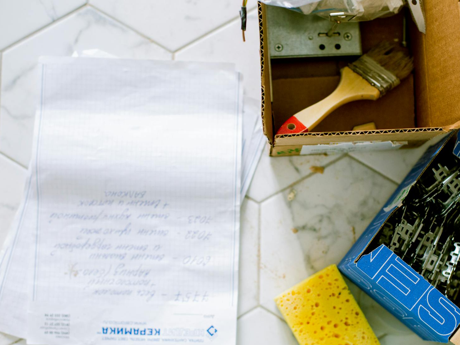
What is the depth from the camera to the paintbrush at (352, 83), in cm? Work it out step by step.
Opposite edges: (276, 134), (406, 48)
Physical span across the line of sight ≈ 20.5 cm
Apparent span = √((406 - 276)² + (134 - 48)²) = 156 px
Focal length ≈ 420 px
Depth = focal length × physical span / apparent span = 420 × 20.5 / 156 = 55.2 cm
